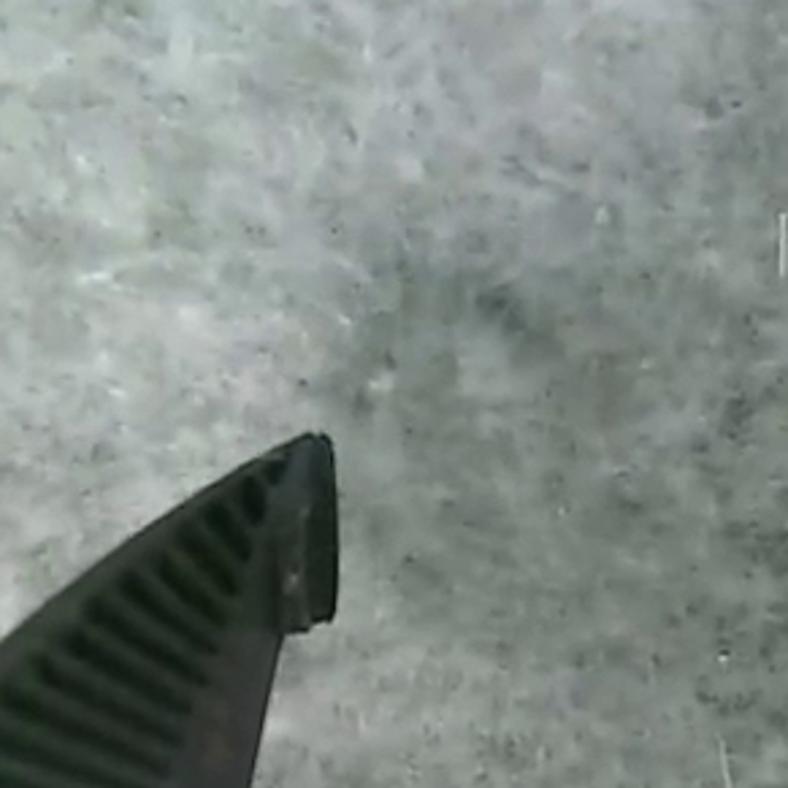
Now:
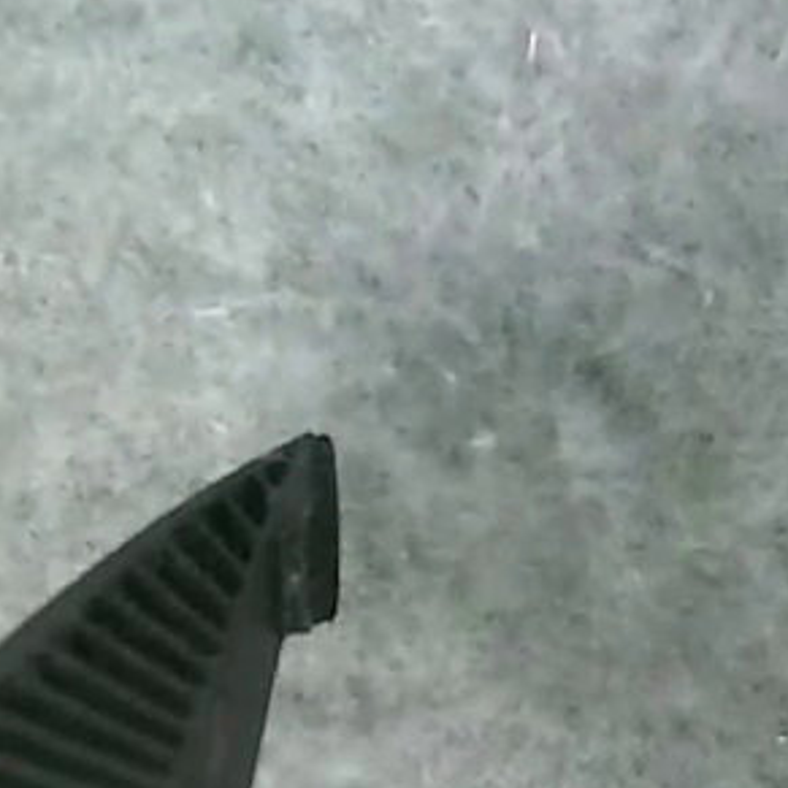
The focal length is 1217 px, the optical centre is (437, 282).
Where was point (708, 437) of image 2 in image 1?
[616, 358]
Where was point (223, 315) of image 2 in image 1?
[108, 278]
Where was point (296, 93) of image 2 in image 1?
[159, 45]
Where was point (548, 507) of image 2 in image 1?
[457, 444]
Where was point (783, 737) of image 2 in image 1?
[724, 657]
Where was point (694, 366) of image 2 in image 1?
[596, 287]
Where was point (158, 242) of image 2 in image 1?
[36, 211]
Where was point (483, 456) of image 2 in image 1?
[385, 398]
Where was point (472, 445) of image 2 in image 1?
[373, 388]
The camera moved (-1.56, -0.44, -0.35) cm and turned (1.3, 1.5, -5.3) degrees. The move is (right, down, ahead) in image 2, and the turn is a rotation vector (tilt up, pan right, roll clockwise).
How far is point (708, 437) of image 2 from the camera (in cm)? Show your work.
Match in image 1: (616, 358)
Lens distortion: small
With the camera's turn undone = (616, 358) rotated by (-1.3, -1.5, 5.3) degrees = (575, 400)
Shift in x = 575 - 708 = -133 px
Pixels from centre = 575 - 437 = 138 px
Depth = (focal length · move right - pixels from centre · move ahead) / shift = (1217 · (-1.56) - 138 · (-0.35)) / (-133) = (-1898.52 - (-48.3)) / (-133) = -1850.22 / (-133) = 13.9 cm
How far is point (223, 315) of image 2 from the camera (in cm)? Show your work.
Match in image 1: (108, 278)
Lens distortion: small
With the camera's turn undone = (108, 278) rotated by (-1.3, -1.5, 5.3) degrees = (74, 274)
Shift in x = 74 - 223 = -149 px
Pixels from centre = 74 - 437 = -363 px
Depth = (focal length · move right - pixels from centre · move ahead) / shift = (1217 · (-1.56) - (-363) · (-0.35)) / (-149) = (-1898.52 - 127.05) / (-149) = -2025.57 / (-149) = 13.6 cm
